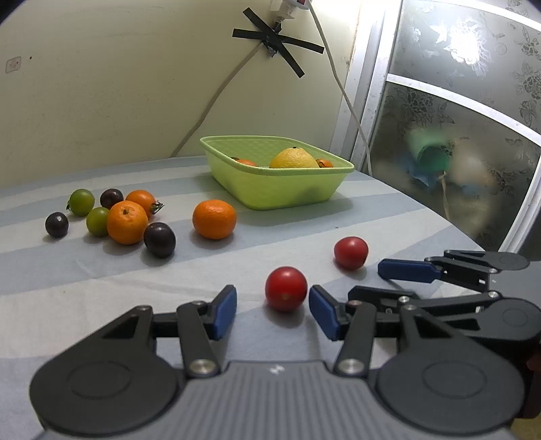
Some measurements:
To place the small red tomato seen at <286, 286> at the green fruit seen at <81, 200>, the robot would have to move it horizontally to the left in the image.
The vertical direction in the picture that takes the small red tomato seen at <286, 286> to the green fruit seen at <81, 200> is up.
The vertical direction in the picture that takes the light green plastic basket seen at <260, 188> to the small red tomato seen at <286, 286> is down.
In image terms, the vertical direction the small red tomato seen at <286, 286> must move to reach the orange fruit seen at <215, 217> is up.
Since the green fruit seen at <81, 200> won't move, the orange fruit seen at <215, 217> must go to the left in the image to meet it.
